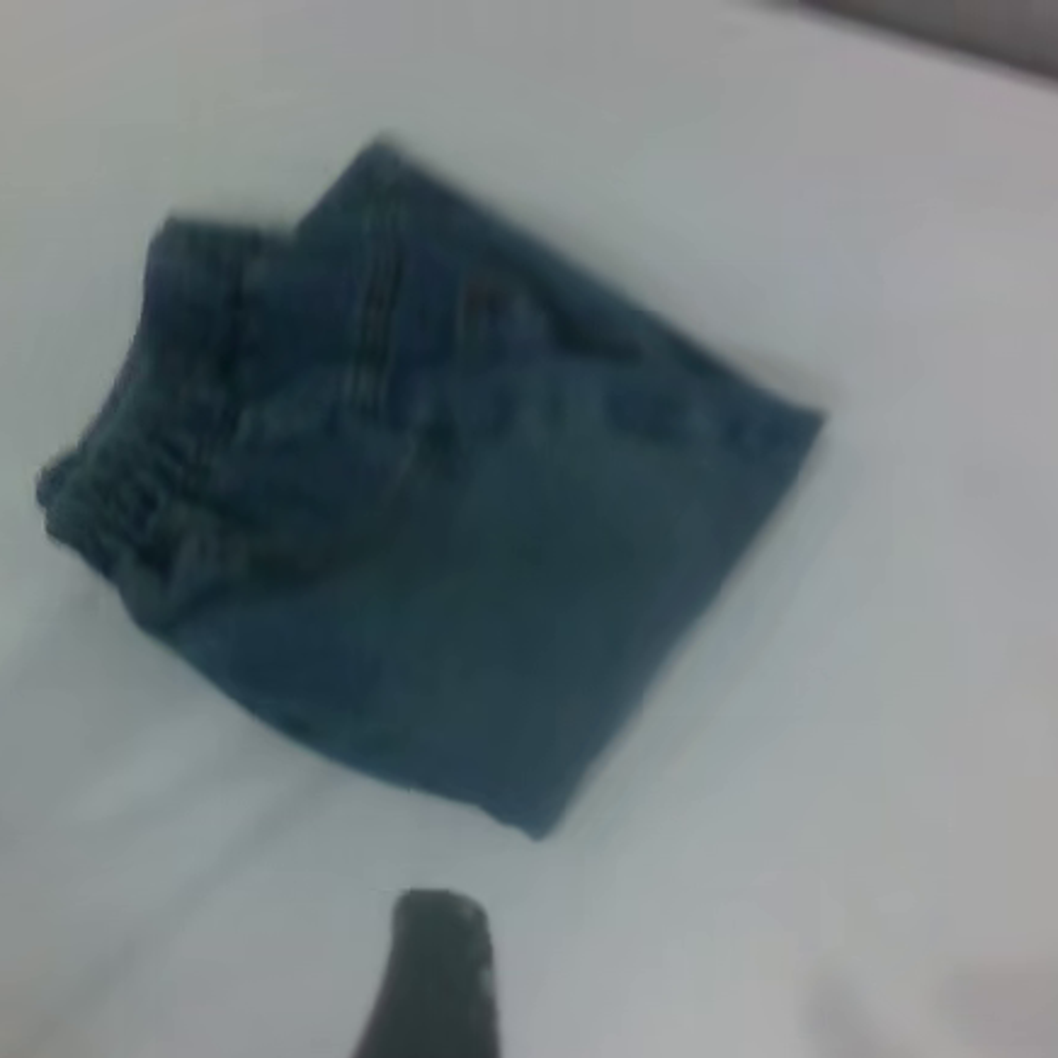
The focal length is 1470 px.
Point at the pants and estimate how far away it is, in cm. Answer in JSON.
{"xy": [454, 571], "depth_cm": 52.9}
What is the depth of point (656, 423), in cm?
52.1
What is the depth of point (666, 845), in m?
0.515
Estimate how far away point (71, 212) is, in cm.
66.3
